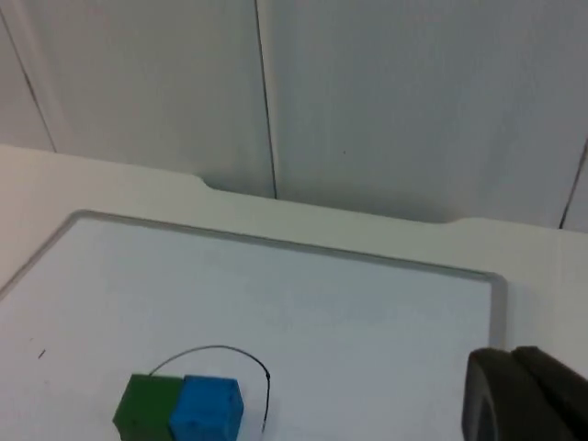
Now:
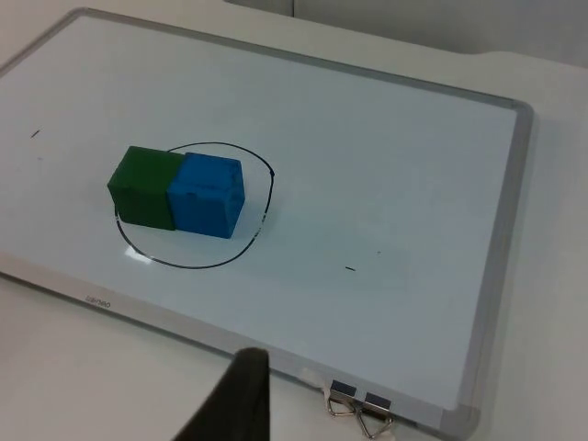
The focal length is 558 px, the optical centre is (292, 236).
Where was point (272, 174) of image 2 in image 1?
[268, 376]
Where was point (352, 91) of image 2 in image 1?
[335, 275]
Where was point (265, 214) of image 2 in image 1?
[264, 423]
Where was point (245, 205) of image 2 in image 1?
[245, 414]
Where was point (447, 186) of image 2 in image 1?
[436, 373]
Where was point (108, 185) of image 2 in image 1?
[114, 420]
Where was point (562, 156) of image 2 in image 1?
[540, 328]
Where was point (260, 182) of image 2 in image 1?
[257, 386]
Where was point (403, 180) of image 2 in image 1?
[393, 370]
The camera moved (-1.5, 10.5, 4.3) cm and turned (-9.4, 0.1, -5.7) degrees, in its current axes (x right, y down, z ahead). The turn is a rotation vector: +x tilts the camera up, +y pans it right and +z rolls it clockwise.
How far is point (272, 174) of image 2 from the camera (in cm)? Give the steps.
Same point in image 1: (268, 376)
Lens distortion: small
With the camera's turn undone = (268, 376) rotated by (9.4, -0.1, 5.7) degrees = (259, 279)
Parallax in y = 279 - 174 = 105 px
Pixels from centre = 279 - 236 = 43 px
Depth = (focal length × move down - pixels from centre × move ahead) / parallax = (558 × 10.5 - 43 × 4.3) / 105 = (5859 - 184.9) / 105 = 5674.1 / 105 = 54.0 cm
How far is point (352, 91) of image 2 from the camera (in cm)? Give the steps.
Same point in image 1: (335, 275)
Lens distortion: small
With the camera's turn undone = (335, 275) rotated by (9.4, -0.1, 5.7) degrees = (335, 187)
Parallax in y = 187 - 91 = 96 px
Pixels from centre = 187 - 236 = -49 px
Depth = (focal length × move down - pixels from centre × move ahead) / parallax = (558 × 10.5 - (-49) × 4.3) / 96 = (5859 - (-210.7)) / 96 = 6069.7 / 96 = 63.2 cm
